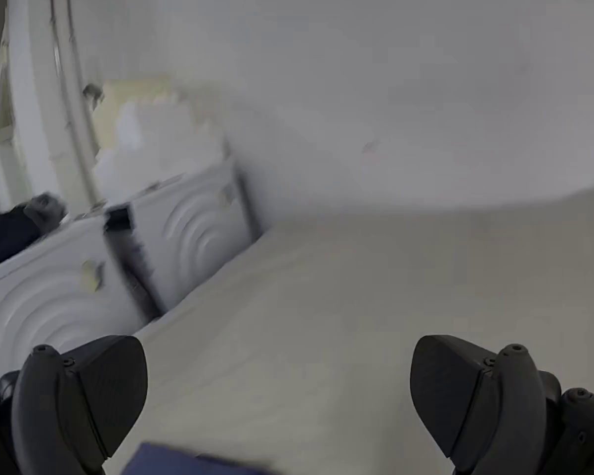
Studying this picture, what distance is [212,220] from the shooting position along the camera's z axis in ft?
3.622

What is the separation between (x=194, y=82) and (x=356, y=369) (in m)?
1.436

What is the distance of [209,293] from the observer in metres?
0.817

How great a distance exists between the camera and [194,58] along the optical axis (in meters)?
1.165

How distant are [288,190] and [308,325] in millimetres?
799

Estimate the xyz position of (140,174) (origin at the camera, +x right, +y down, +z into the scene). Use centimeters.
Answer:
(-53.6, -20.7, 84.3)

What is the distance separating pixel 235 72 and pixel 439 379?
4.446 ft

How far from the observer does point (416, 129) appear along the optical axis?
924 millimetres

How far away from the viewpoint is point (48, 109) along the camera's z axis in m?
1.045

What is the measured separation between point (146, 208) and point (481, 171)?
1186 millimetres

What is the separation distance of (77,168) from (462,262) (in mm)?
1866

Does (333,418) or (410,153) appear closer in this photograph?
(333,418)

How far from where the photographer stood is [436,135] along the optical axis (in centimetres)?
90.0

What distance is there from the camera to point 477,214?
2.854 ft

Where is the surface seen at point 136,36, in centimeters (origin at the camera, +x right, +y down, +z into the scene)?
(-101.0, -125.0, 125.1)

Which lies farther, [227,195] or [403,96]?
[227,195]

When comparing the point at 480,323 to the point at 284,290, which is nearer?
the point at 480,323

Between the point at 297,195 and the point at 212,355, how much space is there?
0.862 meters

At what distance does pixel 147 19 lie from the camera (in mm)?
1156

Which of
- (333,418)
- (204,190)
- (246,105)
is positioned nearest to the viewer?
(333,418)

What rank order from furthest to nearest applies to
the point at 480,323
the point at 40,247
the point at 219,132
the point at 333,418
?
the point at 219,132 → the point at 40,247 → the point at 480,323 → the point at 333,418

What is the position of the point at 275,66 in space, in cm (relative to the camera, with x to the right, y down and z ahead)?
(-8.5, -71.9, 103.2)

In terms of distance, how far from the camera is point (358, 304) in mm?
623
